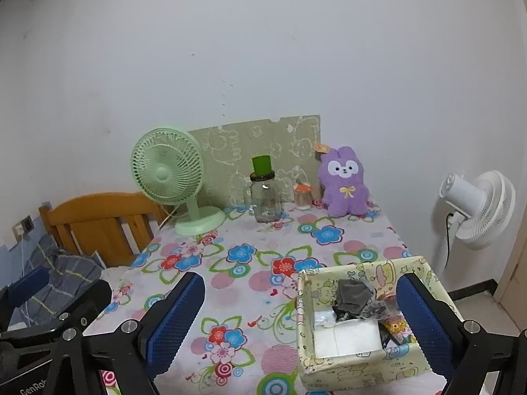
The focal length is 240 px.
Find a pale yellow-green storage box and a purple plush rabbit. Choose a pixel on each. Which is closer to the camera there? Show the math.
Pale yellow-green storage box: at (370, 368), depth ≈ 21.3 cm
Purple plush rabbit: at (346, 194), depth ≈ 67.1 cm
Compare the depths: 21.3 < 67.1
Answer: pale yellow-green storage box
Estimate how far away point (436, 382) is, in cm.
22.5
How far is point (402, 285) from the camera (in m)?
0.103
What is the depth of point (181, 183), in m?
0.569
